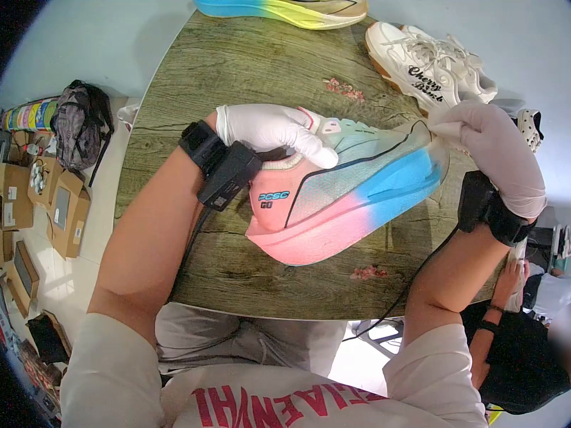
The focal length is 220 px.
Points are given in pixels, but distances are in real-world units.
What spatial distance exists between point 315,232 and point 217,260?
0.462 feet

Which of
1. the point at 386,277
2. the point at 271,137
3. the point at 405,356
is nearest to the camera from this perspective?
the point at 271,137

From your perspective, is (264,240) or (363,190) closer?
(363,190)

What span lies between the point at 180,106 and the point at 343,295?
0.36 meters

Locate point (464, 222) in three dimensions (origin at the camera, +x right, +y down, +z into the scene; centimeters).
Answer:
(20.5, 1.1, 19.2)

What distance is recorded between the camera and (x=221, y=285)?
27.6 cm

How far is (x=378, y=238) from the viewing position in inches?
12.25

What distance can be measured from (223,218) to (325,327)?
29.4 cm

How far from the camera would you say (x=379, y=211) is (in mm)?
210

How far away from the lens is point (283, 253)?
0.721 feet

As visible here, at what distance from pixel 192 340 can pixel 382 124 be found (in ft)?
1.73

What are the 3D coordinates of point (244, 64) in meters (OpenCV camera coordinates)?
(-0.067, -0.219, 0.265)

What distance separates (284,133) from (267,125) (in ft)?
0.06

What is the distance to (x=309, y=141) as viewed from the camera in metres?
0.19

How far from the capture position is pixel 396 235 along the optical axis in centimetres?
31.6

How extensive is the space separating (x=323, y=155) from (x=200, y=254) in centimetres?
19.8

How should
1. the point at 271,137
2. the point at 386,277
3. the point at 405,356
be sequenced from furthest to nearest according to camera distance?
the point at 386,277 → the point at 405,356 → the point at 271,137

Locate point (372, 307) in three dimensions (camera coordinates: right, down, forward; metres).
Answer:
(0.137, 0.153, 0.314)

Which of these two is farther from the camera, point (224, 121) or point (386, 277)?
point (386, 277)

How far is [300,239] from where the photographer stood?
0.21 meters

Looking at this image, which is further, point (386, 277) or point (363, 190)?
point (386, 277)

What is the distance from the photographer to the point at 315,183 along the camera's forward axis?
0.690 ft

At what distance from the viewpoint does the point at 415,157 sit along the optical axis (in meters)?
0.20
